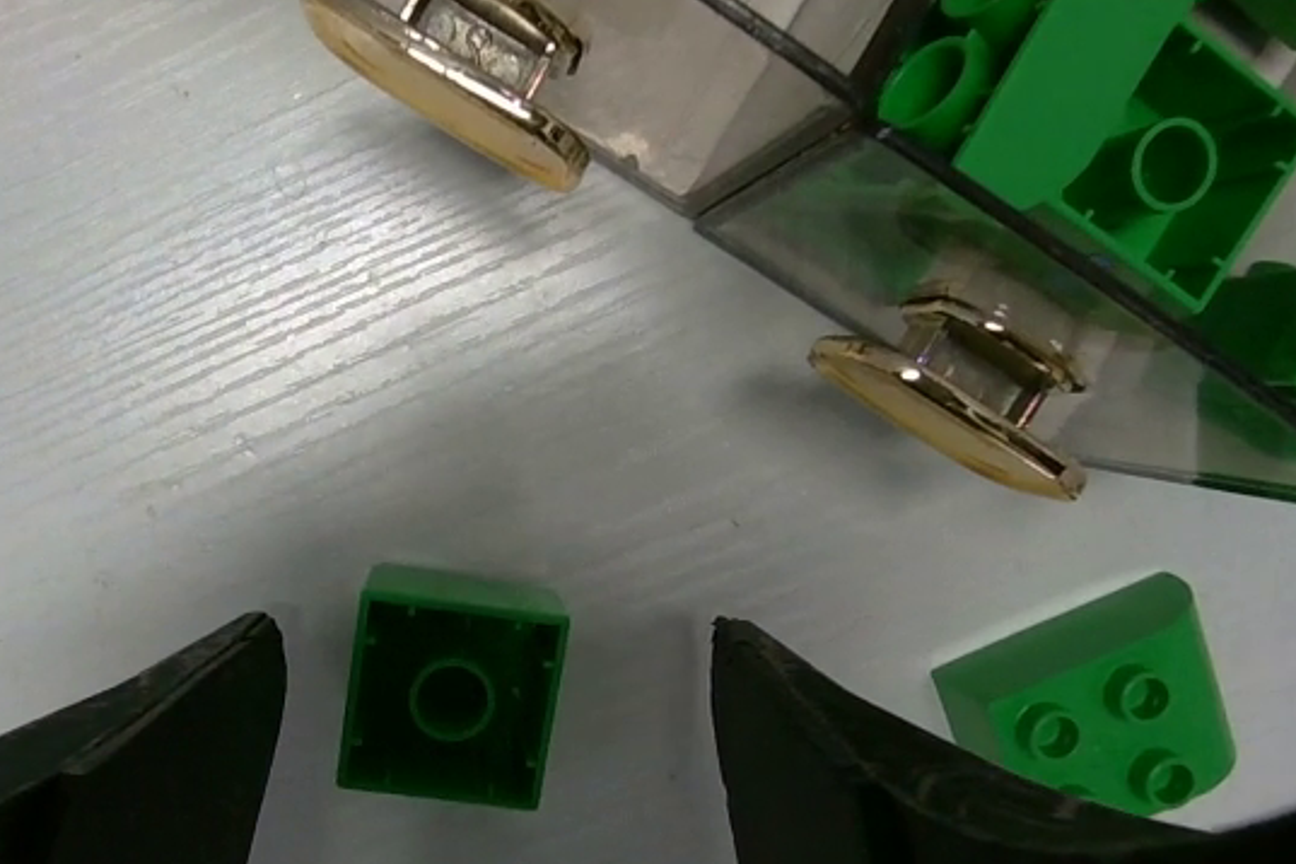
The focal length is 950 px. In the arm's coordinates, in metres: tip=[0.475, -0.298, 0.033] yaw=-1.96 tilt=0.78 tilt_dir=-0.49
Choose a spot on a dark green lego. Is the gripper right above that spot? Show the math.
Dark green lego: at (457, 689)
Spot straight below the gripper: (493, 639)
Gap right in the picture ~ -0.006 m
Gap up in the picture ~ -0.007 m
Picture right, in the arm's axes = (cos(yaw), sin(yaw)) = (cos(-1.96), sin(-1.96)) = (-0.379, -0.925)
Picture up, in the arm's axes = (-sin(yaw), cos(yaw)) = (0.925, -0.379)
Move = gap right * picture right + gap up * picture up = -0.006 * (-0.379, -0.925) + (-0.007) * (0.925, -0.379) = (-0.004, 0.008) m
New position = tip + move = (0.475, -0.298) + (-0.004, 0.008) = (0.471, -0.290) m
Distance to move = sqrt((-0.004)**2 + 0.008**2) = 0.009 m
Lined up (within 0.02 m)? 0.009 < 0.02, so yes
